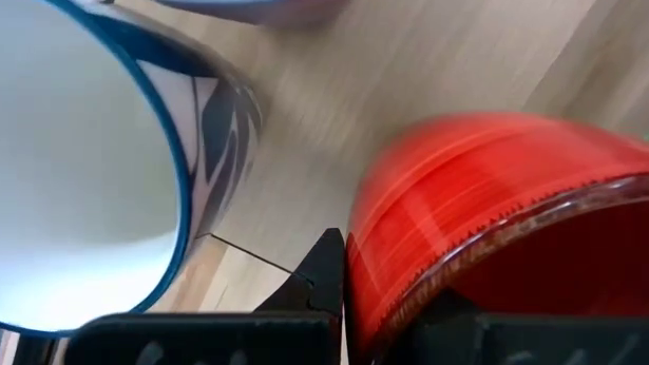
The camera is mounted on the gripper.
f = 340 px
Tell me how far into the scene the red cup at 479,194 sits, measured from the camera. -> 69 mm
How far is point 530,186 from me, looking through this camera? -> 63 mm
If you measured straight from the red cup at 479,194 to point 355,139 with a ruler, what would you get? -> 107 mm
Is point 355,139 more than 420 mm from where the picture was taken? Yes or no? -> no
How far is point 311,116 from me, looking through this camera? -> 170 mm
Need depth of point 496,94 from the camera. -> 162 mm
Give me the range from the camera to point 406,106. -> 166 mm
